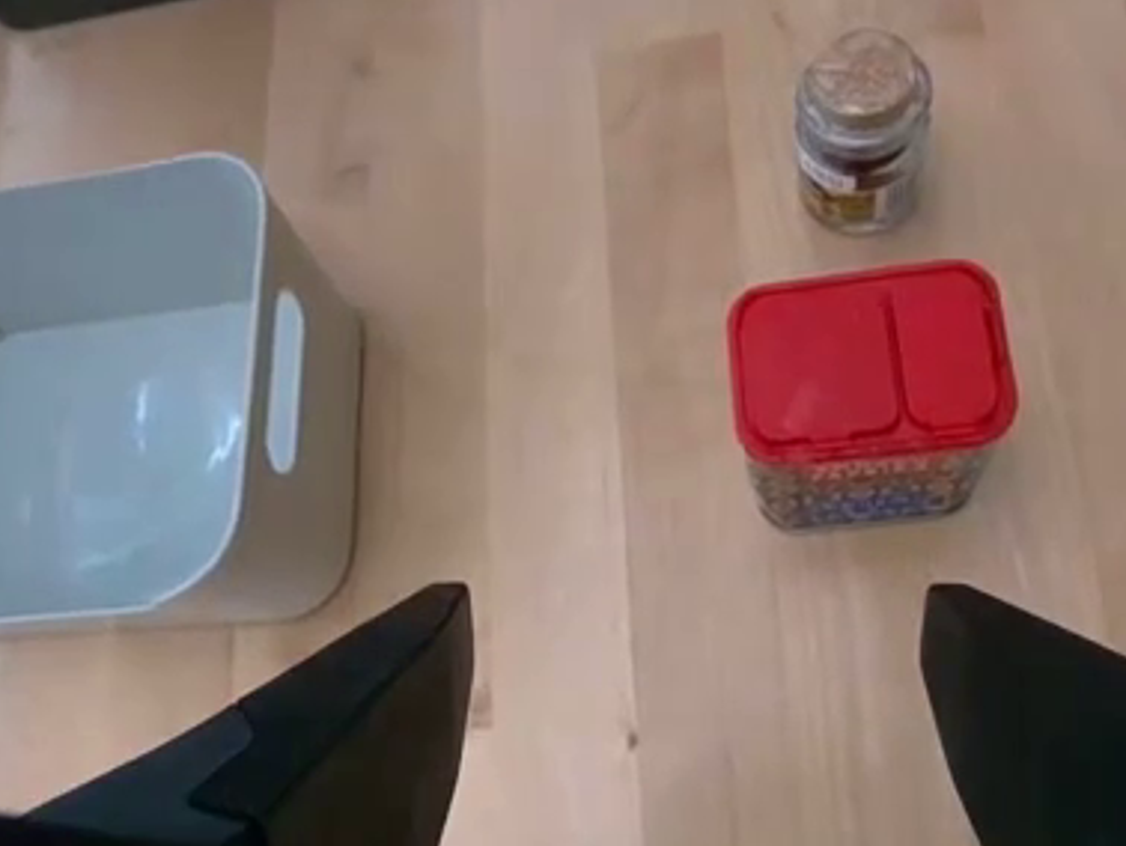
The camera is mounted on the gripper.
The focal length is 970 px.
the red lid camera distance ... 0.231 meters
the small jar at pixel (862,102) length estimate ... 0.062 meters
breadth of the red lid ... 0.063 meters
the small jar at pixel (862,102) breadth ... 0.038 meters
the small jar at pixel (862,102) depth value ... 0.275 meters
